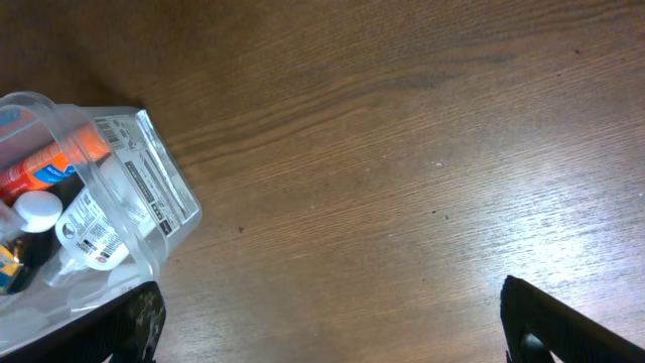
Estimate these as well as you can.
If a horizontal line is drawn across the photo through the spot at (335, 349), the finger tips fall above it.
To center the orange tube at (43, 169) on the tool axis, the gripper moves 0.220 m left and 0.028 m down.
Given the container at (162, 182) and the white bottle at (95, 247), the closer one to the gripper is the container.
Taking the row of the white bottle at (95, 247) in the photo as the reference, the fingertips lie below it.
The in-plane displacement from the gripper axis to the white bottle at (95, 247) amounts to 0.187 m left and 0.092 m down.
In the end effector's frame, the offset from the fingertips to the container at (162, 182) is 0.119 m left, 0.032 m down and 0.150 m forward.
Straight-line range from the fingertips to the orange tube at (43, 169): 0.276 m.
